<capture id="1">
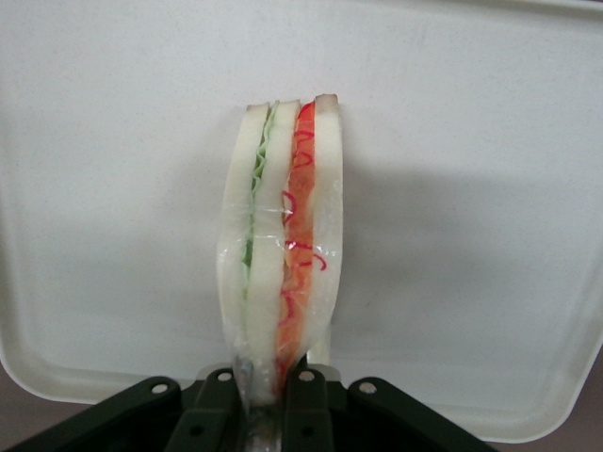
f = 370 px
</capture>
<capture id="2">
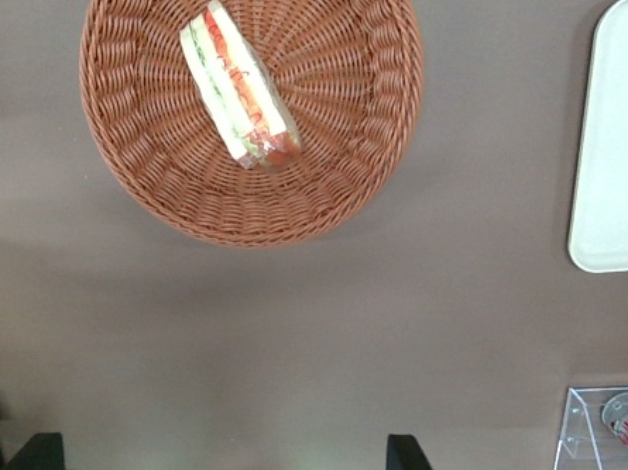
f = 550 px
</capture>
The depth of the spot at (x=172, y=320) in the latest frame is 23.5 inches.
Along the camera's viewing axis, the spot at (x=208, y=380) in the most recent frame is 24.6 inches out.
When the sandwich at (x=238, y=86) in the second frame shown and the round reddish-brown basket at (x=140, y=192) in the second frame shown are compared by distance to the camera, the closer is the sandwich.
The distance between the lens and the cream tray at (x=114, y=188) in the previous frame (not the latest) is 8.2 inches.
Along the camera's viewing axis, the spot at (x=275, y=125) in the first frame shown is 6.8 inches out.
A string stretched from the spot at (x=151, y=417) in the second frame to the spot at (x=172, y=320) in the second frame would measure 5.4 inches.
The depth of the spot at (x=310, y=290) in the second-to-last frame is 5.1 inches.
